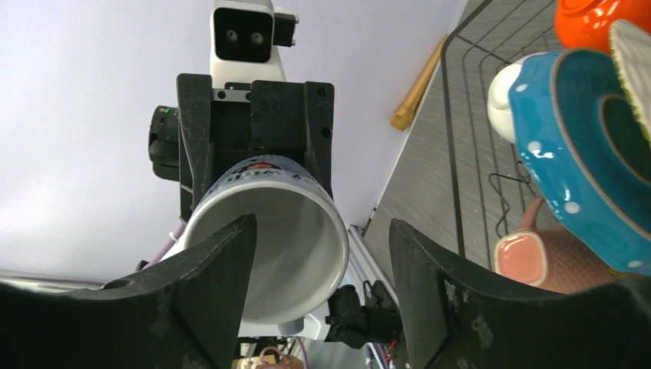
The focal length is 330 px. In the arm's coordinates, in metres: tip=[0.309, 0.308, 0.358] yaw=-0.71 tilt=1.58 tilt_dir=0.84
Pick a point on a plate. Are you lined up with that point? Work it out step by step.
Plate: at (589, 165)
Where the gripper would land if lowered straight down: (320, 223)
Error right in the image: about 0.051 m
Error up in the image: about 0.061 m
Image right, in the arm's axes = (cos(yaw), sin(yaw)) = (cos(-0.71), sin(-0.71)) = (0.758, -0.652)
Image up, in the arm's axes = (-sin(yaw), cos(yaw)) = (0.652, 0.758)
Move = error right * image right + error up * image up = 0.051 * (0.758, -0.652) + 0.061 * (0.652, 0.758) = (0.078, 0.013) m
Goal = tip + move = (0.309, 0.308) + (0.078, 0.013) = (0.387, 0.321) m
Distance to move = sqrt(0.078^2 + 0.013^2) = 0.079 m
Lined up (within 0.02 m)? 0.079 >= 0.02, so no
